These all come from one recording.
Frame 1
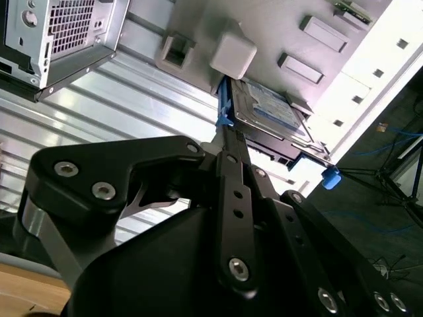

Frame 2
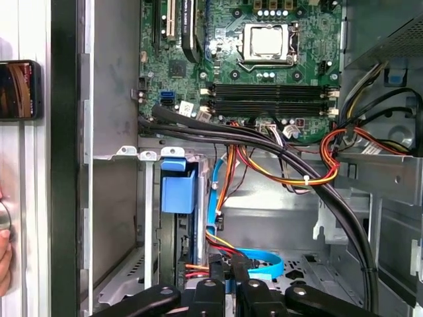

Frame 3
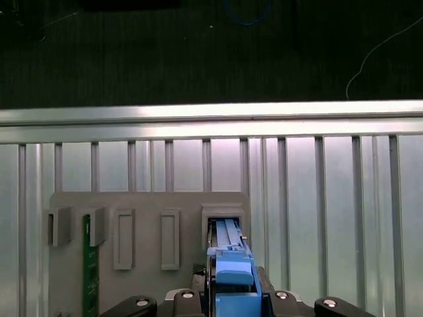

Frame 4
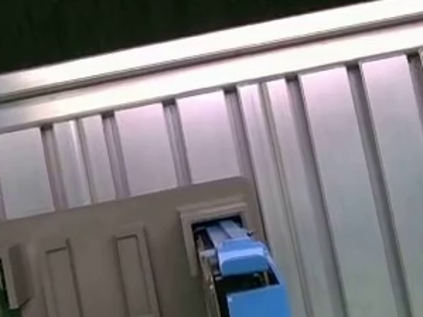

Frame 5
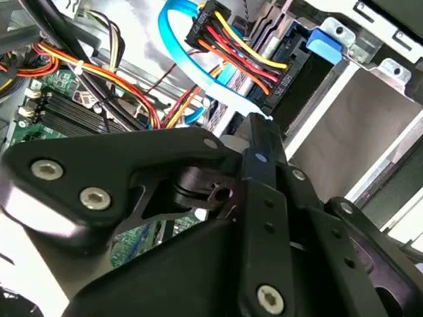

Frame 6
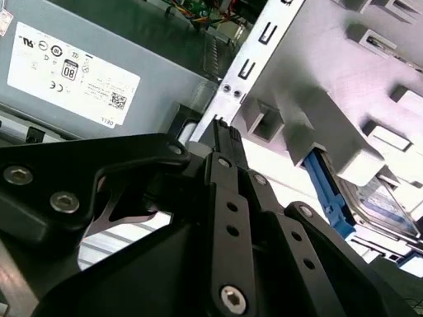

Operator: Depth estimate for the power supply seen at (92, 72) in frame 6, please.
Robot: 20.0 cm
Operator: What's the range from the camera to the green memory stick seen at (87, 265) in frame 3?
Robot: 24.7 cm
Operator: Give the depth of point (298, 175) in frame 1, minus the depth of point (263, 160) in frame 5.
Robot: 11.7 cm
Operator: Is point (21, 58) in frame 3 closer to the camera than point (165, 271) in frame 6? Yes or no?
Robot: No
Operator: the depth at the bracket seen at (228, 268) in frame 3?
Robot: 12.1 cm
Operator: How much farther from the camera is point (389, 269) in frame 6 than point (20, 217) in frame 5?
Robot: 161.5 cm
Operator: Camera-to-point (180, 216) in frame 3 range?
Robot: 26.5 cm
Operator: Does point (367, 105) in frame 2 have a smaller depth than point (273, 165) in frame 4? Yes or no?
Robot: Yes
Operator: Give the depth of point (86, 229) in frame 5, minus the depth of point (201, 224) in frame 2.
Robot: -13.1 cm
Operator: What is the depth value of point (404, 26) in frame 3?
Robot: 109.7 cm
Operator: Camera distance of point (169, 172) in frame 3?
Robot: 27.6 cm
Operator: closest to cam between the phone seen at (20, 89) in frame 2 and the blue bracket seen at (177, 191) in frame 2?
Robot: The blue bracket
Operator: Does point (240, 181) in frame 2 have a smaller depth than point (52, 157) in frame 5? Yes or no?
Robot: No
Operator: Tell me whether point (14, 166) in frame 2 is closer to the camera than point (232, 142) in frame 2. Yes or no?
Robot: No
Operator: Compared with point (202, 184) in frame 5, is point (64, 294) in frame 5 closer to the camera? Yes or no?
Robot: Yes
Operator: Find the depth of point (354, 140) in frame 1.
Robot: 38.9 cm
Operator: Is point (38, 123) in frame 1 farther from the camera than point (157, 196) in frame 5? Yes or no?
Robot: Yes
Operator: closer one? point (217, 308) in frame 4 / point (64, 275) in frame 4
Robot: Point (217, 308) in frame 4
